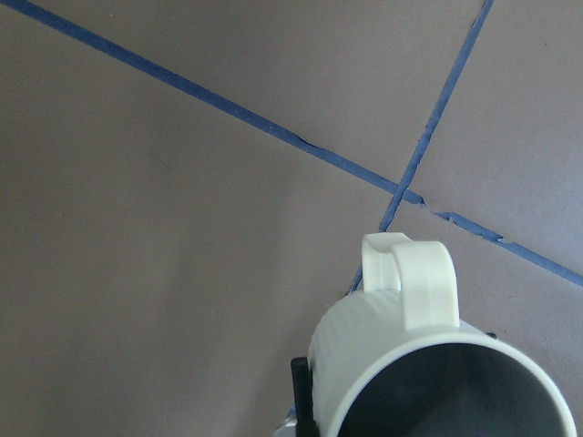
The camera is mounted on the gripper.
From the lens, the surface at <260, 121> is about three hundred sixty millimetres away.
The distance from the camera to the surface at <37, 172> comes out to three hundred thirty-three millimetres.
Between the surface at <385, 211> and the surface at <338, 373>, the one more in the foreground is the surface at <338, 373>.
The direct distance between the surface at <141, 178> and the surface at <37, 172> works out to seventy-eight millimetres.
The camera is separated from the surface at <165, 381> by three hundred eighty millimetres.
